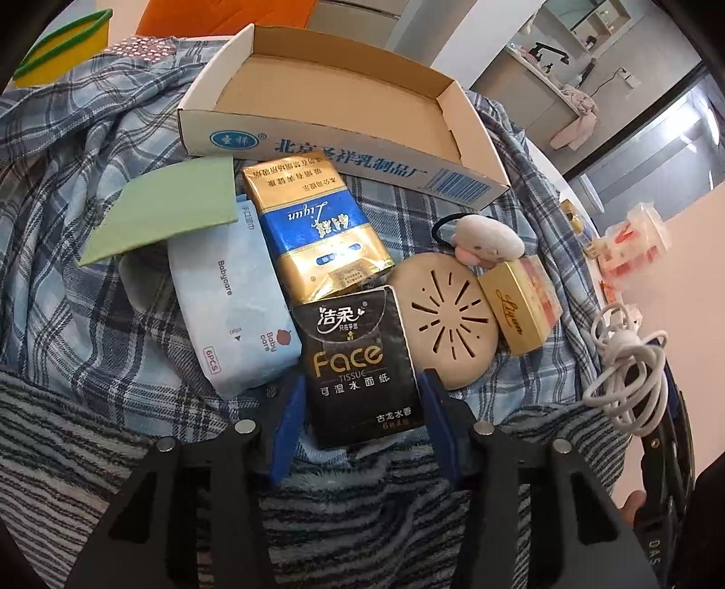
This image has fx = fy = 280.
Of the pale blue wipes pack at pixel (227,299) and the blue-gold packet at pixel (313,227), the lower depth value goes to the pale blue wipes pack.
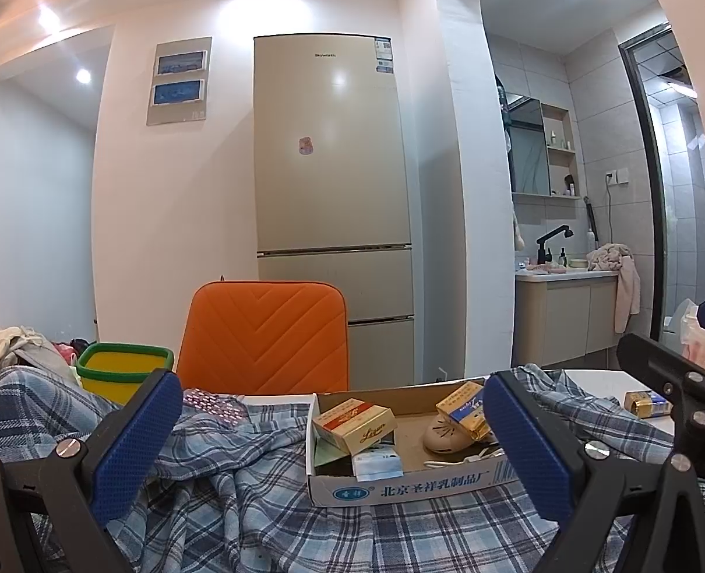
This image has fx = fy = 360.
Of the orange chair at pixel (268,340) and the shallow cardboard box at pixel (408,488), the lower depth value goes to the shallow cardboard box.
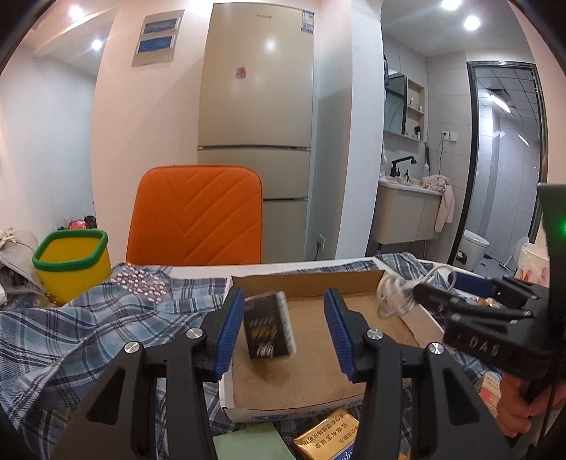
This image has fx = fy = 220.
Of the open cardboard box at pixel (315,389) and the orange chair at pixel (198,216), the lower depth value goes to the open cardboard box.
